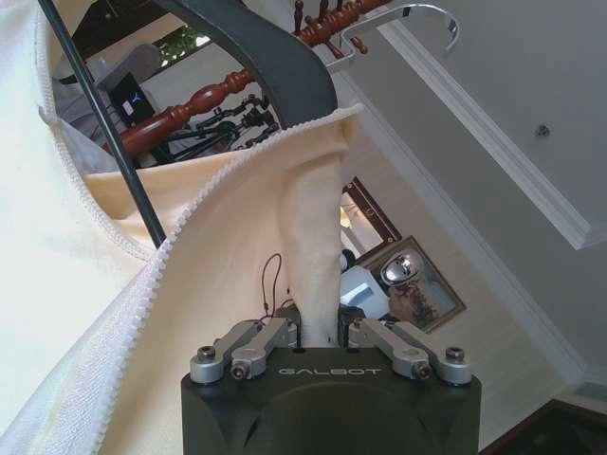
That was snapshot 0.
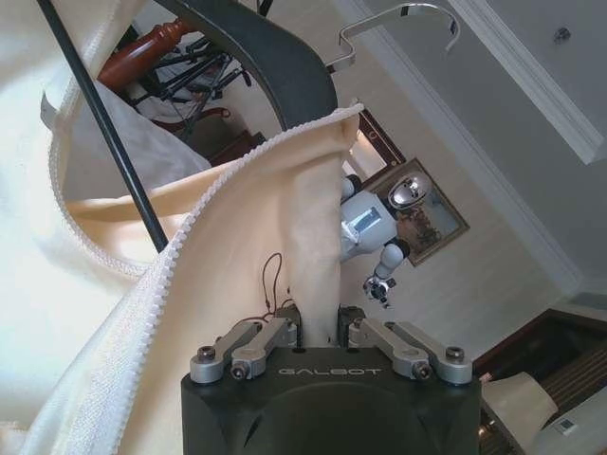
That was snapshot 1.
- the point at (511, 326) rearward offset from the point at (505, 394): 1.28 metres
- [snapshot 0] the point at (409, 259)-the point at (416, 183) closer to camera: the point at (409, 259)
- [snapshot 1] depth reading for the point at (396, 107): 3.48 metres
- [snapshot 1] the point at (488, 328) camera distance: 3.25 metres
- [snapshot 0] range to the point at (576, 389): 2.95 metres
